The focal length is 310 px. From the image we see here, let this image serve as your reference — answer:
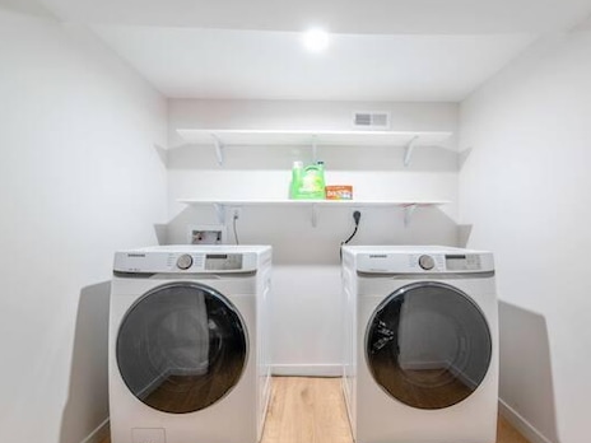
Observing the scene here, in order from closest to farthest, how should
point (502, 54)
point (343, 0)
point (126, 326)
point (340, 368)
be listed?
point (343, 0), point (126, 326), point (502, 54), point (340, 368)

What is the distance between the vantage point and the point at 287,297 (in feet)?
7.29

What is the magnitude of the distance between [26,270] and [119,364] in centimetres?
52

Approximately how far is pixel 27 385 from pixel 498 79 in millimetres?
2652

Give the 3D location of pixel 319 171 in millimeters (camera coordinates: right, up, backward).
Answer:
(162, 321, -2060)

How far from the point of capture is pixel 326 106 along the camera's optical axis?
227cm

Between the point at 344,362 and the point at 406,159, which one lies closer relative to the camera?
the point at 344,362

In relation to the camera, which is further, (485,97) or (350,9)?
(485,97)

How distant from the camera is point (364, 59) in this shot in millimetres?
1733

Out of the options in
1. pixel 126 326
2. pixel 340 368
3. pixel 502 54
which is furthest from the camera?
pixel 340 368

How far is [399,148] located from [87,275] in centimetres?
204

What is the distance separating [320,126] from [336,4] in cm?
111

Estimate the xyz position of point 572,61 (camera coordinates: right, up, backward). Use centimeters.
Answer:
(115, 66, -128)

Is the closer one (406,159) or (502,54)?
(502,54)

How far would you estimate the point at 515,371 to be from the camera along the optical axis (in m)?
1.52

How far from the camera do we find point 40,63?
1287mm

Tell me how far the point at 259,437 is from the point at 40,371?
3.08 feet

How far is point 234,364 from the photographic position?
1.36m

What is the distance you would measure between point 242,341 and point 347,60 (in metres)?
1.55

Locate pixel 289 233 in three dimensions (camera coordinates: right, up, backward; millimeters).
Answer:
(-33, -96, -2258)

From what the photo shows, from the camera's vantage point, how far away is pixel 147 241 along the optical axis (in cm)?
204

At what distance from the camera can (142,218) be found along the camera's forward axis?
6.46 feet

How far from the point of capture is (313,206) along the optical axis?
220 centimetres
